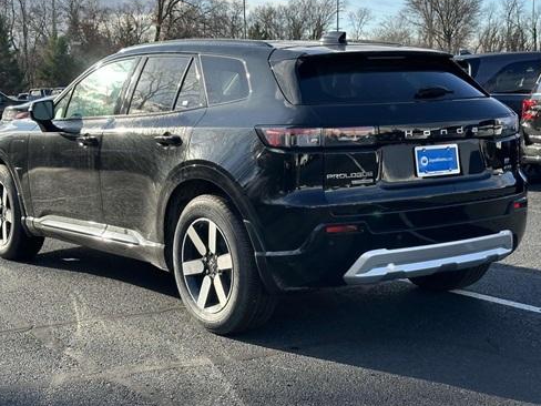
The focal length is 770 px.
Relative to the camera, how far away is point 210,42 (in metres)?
4.96

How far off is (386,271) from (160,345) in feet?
4.41

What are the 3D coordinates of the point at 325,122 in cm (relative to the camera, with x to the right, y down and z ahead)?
(29, -42, 401)

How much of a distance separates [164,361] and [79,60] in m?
60.9

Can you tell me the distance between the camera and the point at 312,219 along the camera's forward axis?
13.0 ft

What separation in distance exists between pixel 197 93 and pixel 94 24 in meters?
70.1

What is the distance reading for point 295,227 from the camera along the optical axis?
400 cm

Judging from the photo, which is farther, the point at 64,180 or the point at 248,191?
the point at 64,180

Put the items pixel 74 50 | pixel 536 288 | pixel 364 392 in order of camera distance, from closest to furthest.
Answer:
pixel 364 392
pixel 536 288
pixel 74 50

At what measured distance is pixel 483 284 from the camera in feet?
18.6

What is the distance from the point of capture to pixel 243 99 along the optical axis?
174 inches

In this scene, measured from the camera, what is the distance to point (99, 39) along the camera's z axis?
6883 cm

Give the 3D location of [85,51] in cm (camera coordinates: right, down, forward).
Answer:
(-1619, -1327, 6661)

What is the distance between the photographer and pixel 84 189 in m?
5.45

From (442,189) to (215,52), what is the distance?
164cm

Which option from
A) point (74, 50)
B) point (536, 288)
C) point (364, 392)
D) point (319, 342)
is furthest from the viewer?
point (74, 50)

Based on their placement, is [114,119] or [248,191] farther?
[114,119]

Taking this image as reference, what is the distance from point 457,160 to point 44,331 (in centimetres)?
263

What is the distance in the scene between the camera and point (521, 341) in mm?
4473

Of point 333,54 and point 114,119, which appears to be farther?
point 114,119

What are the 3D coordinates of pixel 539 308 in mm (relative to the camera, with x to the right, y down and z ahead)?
(1750, 688, 5081)

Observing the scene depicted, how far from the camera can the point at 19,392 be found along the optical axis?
3.71 metres

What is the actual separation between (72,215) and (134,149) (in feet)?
3.24
